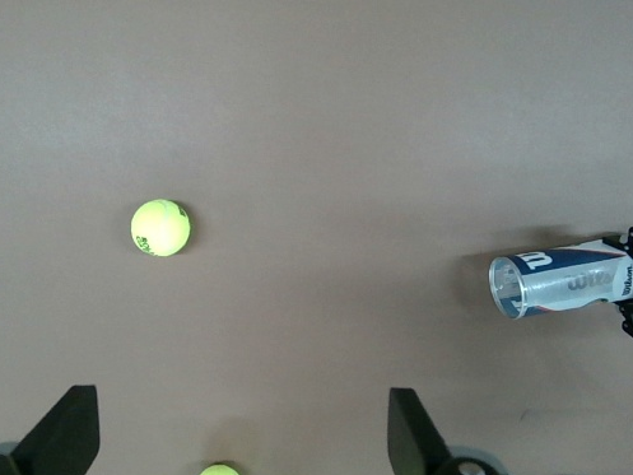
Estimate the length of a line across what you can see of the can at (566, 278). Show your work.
Actual size ≈ 6.8 cm
Opposite edges: (562, 247), (571, 308)
Apparent size = sqrt((571 - 562)^2 + (308 - 247)^2) = 62 px
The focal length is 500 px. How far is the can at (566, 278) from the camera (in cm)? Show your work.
Distance from the camera = focal length * actual size / apparent size = 500 * 6.8 / 62 = 54.8 cm
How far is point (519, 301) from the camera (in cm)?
55.6
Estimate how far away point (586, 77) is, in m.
0.607
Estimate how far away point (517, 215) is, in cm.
62.8
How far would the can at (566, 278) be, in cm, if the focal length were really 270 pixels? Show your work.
Distance from the camera = focal length * actual size / apparent size = 270 * 6.8 / 62 = 29.6 cm
